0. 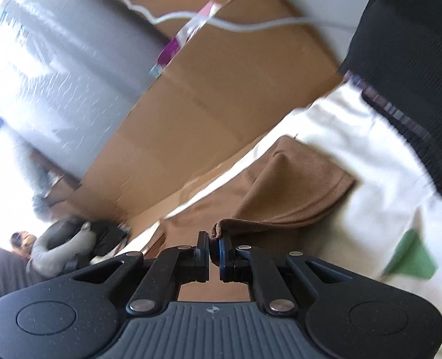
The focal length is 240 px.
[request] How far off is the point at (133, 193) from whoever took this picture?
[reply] 65.8 cm
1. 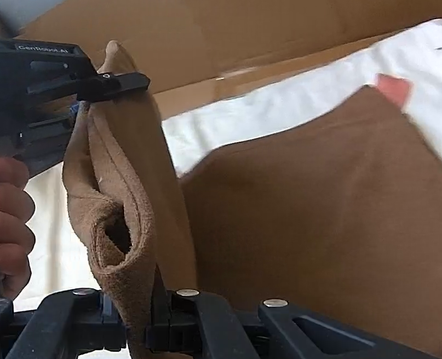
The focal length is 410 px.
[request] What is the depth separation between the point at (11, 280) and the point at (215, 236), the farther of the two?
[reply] 18.3 cm
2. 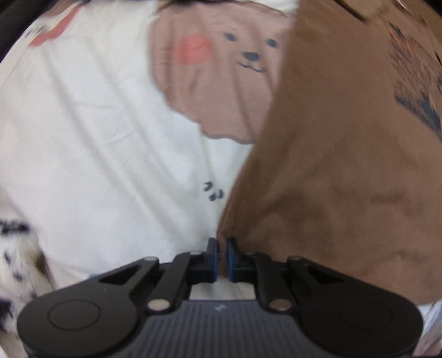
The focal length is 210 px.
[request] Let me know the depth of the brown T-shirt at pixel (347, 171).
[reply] 15.1 cm
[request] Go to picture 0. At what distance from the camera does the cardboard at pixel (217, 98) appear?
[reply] 38.9 cm
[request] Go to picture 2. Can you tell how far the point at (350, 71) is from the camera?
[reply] 16.5 cm
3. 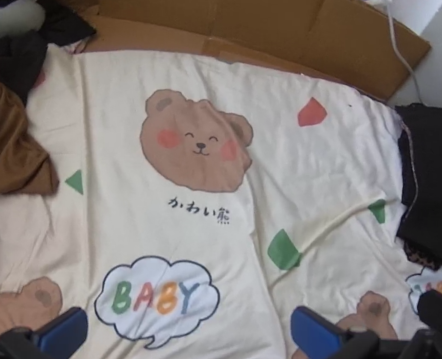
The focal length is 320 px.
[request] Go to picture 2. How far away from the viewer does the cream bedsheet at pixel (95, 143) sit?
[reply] 16.2 cm
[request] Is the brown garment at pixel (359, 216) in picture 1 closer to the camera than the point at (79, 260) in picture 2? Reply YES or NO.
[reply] NO
